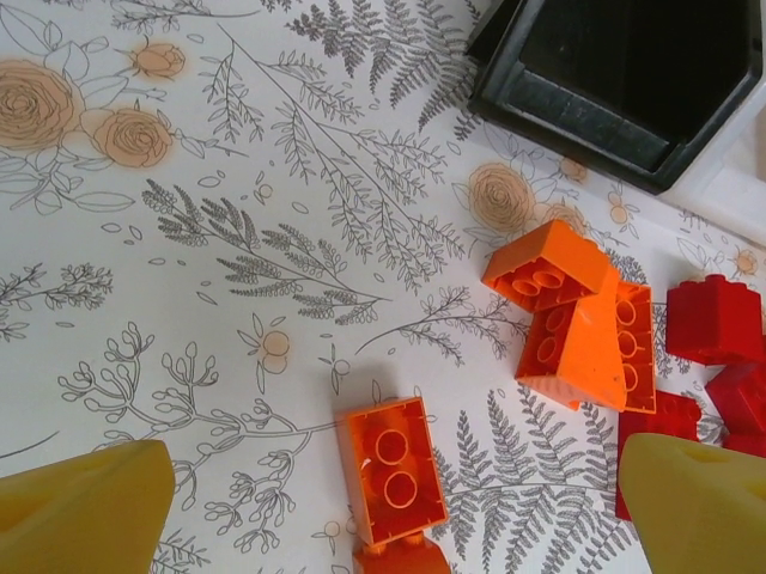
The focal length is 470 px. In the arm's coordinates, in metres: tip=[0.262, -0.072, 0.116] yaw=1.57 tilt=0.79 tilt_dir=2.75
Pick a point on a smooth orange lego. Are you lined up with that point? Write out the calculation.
Smooth orange lego: pixel (387, 455)
Spot straight below the gripper: (303, 437)
Error right in the picture ≈ 0.029 m
Error up in the picture ≈ -0.007 m
Picture right, in the arm's axes = (cos(yaw), sin(yaw)) = (cos(1.57), sin(1.57)) = (0.001, 1.000)
Picture up, in the arm's axes = (-sin(yaw), cos(yaw)) = (-1.000, 0.001)
Move = error right × picture right + error up × picture up = 0.029 × (0.001, 1.000) + (-0.007) × (-1.000, 0.001) = (0.007, 0.029) m
New position = tip + move = (0.262, -0.072) + (0.007, 0.029) = (0.269, -0.043) m
Distance to move = √(0.007² + 0.029²) = 0.030 m
Lined up (within 0.02 m)? 0.030 ≥ 0.02, so no
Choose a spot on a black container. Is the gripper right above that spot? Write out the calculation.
Black container: pixel (624, 86)
Spot straight below the gripper: (303, 437)
Error right in the picture ≈ 0.193 m
Error up in the picture ≈ 0.206 m
Picture right, in the arm's axes = (cos(yaw), sin(yaw)) = (cos(1.57), sin(1.57)) = (0.001, 1.000)
Picture up, in the arm's axes = (-sin(yaw), cos(yaw)) = (-1.000, 0.001)
Move = error right × picture right + error up × picture up = 0.193 × (0.001, 1.000) + 0.206 × (-1.000, 0.001) = (-0.206, 0.193) m
New position = tip + move = (0.262, -0.072) + (-0.206, 0.193) = (0.056, 0.121) m
Distance to move = √((-0.206)² + 0.193²) = 0.282 m
Lined up (within 0.02 m)? 0.282 ≥ 0.02, so no
